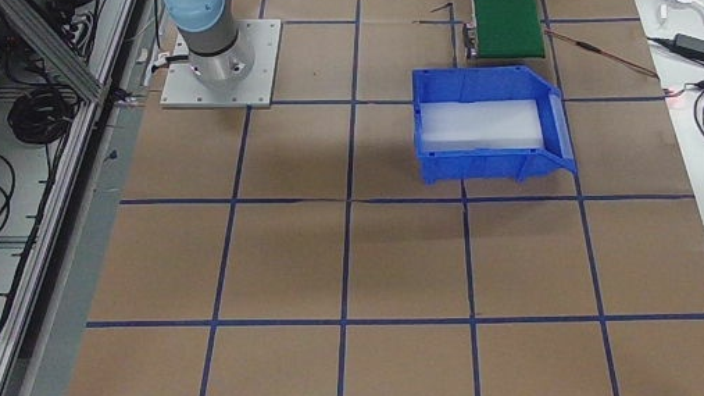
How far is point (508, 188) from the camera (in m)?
1.07
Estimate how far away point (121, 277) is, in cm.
98.8
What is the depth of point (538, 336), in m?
0.93
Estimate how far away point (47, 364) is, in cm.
165.3
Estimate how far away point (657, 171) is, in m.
1.09
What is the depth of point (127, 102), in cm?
213.8
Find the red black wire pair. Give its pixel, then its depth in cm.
(585, 46), 125.5 cm
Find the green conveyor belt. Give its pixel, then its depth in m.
(504, 2), 1.236 m
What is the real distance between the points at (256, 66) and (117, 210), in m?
0.43
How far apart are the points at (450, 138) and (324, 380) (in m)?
0.53
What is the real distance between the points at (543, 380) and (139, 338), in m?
0.73
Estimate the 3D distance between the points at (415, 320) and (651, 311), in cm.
43.7
